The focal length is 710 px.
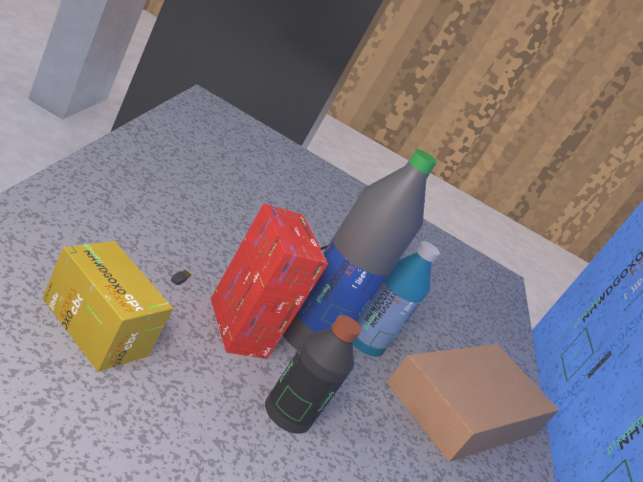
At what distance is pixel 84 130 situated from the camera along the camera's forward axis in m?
2.500

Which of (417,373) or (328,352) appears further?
(417,373)

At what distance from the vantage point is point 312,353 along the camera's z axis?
0.786 meters

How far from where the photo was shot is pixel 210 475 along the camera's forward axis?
71.6cm

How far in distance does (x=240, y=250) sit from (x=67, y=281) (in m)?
0.230

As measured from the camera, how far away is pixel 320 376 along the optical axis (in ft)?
2.579

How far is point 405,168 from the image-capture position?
2.869 feet

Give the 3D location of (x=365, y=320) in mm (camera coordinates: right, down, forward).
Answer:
(63, 116, 1029)

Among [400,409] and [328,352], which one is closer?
[328,352]

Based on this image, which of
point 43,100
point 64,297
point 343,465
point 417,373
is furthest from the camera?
point 43,100

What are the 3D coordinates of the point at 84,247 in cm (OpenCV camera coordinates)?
(-26.4, 0.7, 78.1)

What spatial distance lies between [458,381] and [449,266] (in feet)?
1.625

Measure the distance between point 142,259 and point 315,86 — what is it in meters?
1.118

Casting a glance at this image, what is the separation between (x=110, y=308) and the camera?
2.383 ft

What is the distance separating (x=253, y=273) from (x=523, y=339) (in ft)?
2.277

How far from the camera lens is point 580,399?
130.1 centimetres

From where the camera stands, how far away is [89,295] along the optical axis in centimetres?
74.4
